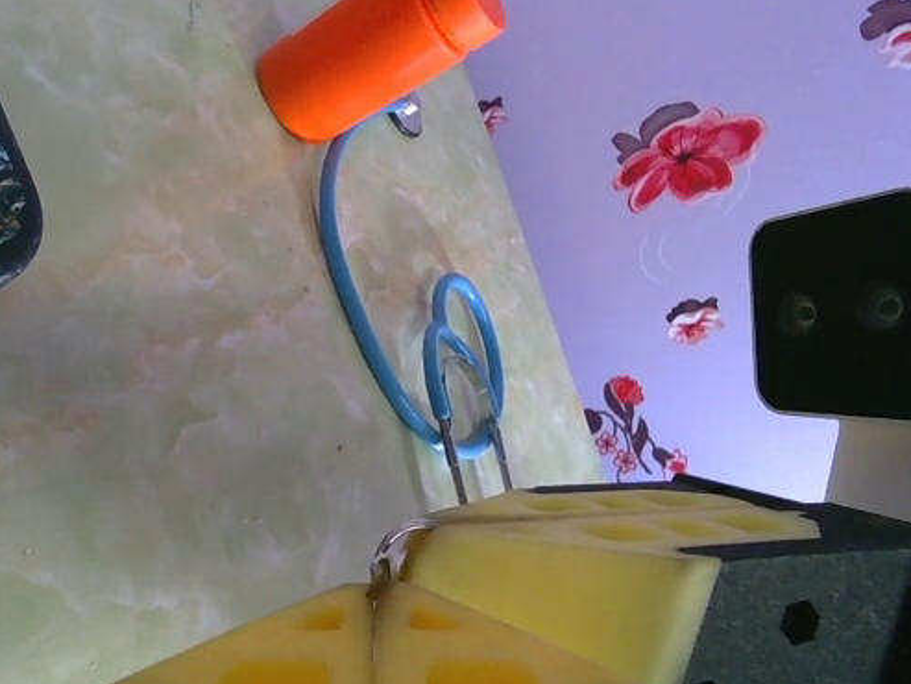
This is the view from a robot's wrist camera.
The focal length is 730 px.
Input: Is the gripper going to be short of the orange cylinder at <376, 34> even after moving 640 millimetres in the direction it points?
Output: no
Input: I'm the arm. In my wrist camera, how far is the orange cylinder at <376, 34> above or below where I'm pointing?
Output: The TCP, moving up or down in the tool frame to center on the orange cylinder at <376, 34>, needs to go 39 millimetres up.
